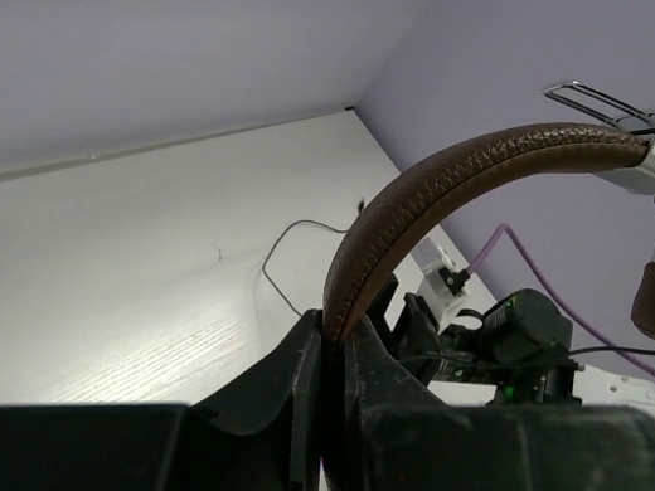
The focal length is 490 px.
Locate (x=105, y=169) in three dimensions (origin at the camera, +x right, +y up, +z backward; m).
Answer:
(-0.298, 0.102, -0.682)

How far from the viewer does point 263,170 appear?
2.692 feet

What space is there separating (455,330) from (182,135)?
0.519 meters

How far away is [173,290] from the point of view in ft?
2.080

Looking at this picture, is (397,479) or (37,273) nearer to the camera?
(397,479)

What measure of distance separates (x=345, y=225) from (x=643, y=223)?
1.538 feet

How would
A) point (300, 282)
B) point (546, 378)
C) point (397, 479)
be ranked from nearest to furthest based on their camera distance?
point (397, 479) < point (546, 378) < point (300, 282)

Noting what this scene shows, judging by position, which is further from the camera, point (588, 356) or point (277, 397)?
point (588, 356)

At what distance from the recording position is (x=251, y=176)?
80.1 cm

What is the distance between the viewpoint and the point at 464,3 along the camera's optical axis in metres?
0.821

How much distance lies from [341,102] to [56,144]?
0.541 m

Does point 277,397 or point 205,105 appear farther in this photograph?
point 205,105

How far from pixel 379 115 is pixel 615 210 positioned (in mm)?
481

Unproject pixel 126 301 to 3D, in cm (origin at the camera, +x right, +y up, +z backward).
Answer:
(-23.9, -6.7, -59.8)

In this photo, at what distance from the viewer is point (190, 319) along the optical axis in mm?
624

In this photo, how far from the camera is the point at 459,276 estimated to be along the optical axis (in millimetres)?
432

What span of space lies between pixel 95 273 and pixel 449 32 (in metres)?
0.682

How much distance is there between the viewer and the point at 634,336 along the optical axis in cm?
79.0

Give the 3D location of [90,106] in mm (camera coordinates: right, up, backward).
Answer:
(-286, 168, -615)

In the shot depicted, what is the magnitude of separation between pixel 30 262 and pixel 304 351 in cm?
57.0

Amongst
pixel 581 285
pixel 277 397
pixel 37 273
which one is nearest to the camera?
pixel 277 397

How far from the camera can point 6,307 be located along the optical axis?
535 mm

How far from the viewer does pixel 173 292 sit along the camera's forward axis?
0.633m
